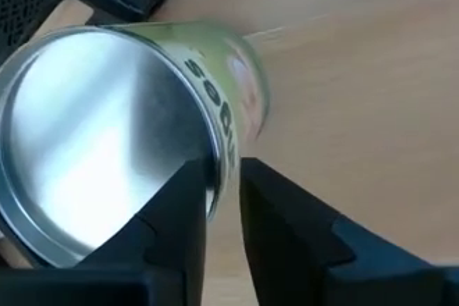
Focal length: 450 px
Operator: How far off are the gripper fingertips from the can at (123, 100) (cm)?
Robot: approx 3.5 cm
